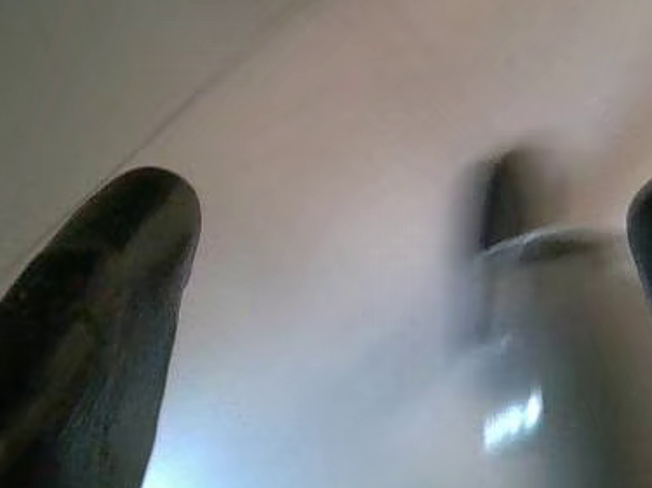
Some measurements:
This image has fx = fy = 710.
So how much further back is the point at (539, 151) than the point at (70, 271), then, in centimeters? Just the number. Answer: 50.4
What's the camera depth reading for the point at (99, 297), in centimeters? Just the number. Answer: 7.2
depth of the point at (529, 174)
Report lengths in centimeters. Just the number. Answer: 58.2
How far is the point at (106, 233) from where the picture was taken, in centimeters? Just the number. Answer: 8.2
